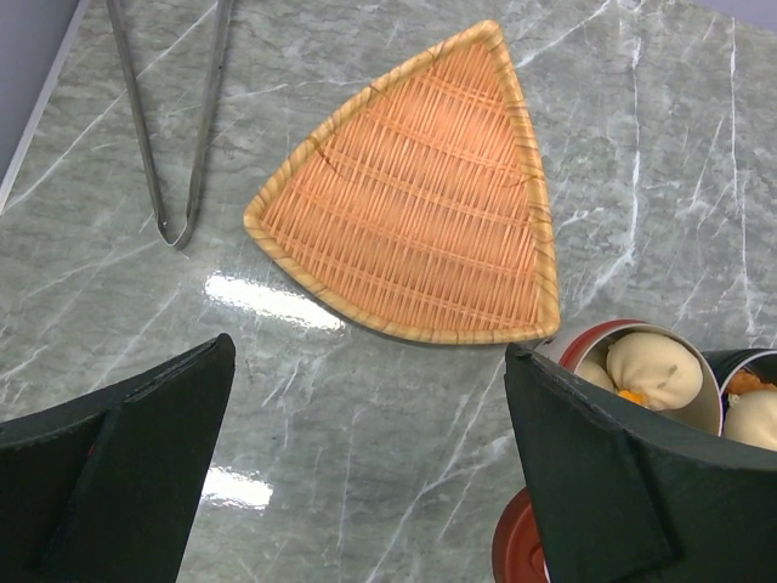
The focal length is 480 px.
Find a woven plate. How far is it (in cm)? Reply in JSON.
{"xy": [406, 211], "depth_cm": 36.4}
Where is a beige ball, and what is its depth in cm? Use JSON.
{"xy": [648, 364], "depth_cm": 30.5}
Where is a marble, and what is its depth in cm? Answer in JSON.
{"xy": [368, 464], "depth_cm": 34.5}
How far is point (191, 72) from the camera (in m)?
0.363
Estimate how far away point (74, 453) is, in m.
0.074
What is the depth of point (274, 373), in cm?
34.3
